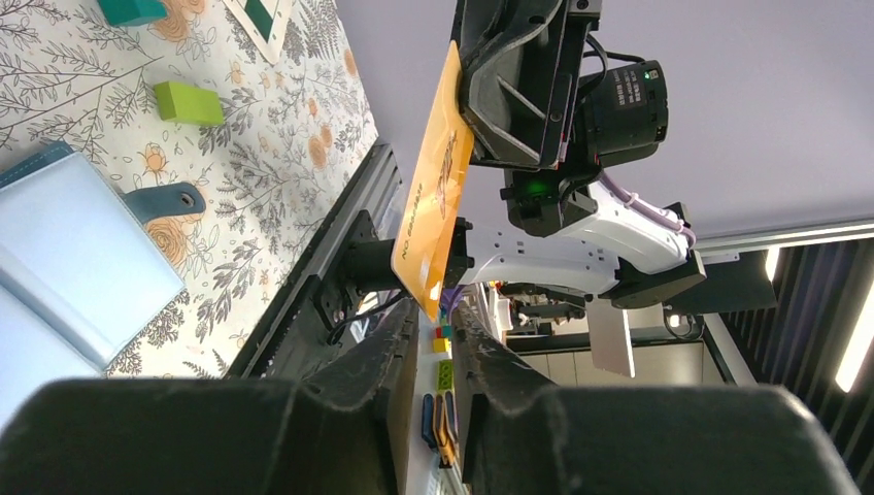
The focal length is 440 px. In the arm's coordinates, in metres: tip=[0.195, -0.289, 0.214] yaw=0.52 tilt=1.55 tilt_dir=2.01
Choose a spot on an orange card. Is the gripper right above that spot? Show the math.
Orange card: at (433, 206)
Where the gripper would land: (19, 365)
Gap right in the picture ≈ -0.022 m (measured parallel to the ground, though from here the point appears right of the landing spot)
Gap up in the picture ≈ 0.025 m
Picture right, in the arm's axes = (cos(yaw), sin(yaw)) = (cos(0.52), sin(0.52)) = (0.868, 0.497)
Picture up, in the arm's axes = (-sin(yaw), cos(yaw)) = (-0.497, 0.868)
Move = gap right × picture right + gap up × picture up = -0.022 × (0.868, 0.497) + 0.025 × (-0.497, 0.868) = (-0.032, 0.011) m
Goal = tip + move = (0.195, -0.289) + (-0.032, 0.011) = (0.163, -0.278) m
Distance to move = √((-0.032)² + 0.011²) = 0.034 m
Lined up (within 0.02 m)? 0.034 ≥ 0.02, so no
